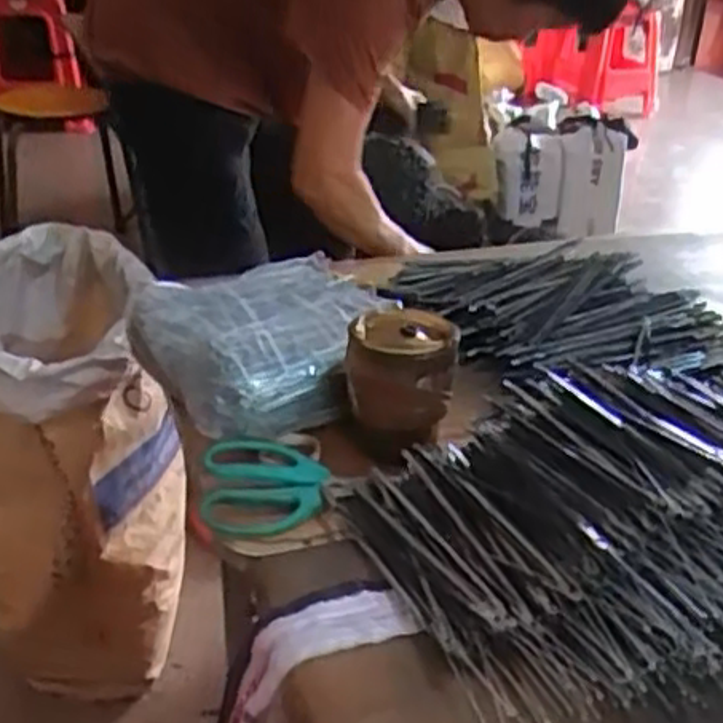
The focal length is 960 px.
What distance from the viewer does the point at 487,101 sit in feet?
9.16

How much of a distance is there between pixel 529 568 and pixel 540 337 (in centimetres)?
32.9

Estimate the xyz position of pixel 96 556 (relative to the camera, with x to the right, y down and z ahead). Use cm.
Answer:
(-33.6, 24.8, 123.3)

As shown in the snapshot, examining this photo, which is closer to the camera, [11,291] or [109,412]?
[109,412]

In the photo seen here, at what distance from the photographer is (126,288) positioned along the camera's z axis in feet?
4.29

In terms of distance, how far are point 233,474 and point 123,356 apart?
0.47 m

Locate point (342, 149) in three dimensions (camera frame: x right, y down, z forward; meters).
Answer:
(-0.023, -0.258, 1.175)

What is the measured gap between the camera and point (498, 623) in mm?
580

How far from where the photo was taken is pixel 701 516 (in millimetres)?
583

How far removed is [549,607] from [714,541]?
109 mm

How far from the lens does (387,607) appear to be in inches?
24.64

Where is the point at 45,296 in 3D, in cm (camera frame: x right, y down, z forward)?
(-45.0, -9.3, 140.0)

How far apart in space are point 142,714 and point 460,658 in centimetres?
89.2

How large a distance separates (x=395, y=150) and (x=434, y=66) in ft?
1.40

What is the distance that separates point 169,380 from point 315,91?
1.684ft

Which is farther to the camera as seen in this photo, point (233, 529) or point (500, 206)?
point (500, 206)

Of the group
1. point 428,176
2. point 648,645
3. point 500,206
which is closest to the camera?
point 648,645

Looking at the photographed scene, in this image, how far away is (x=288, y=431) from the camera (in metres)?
0.79

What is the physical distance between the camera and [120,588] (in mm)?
1298

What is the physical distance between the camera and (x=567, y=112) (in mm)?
2781

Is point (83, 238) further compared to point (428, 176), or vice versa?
point (428, 176)

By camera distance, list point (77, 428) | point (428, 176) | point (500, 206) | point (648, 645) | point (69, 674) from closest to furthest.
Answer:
point (648, 645) < point (77, 428) < point (69, 674) < point (428, 176) < point (500, 206)

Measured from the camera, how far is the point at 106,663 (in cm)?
135.0
